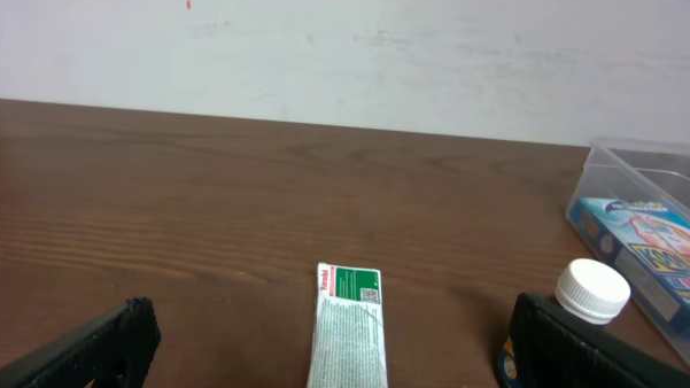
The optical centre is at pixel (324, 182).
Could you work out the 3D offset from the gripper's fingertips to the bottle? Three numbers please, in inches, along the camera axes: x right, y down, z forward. [5.5, 1.0, 3.8]
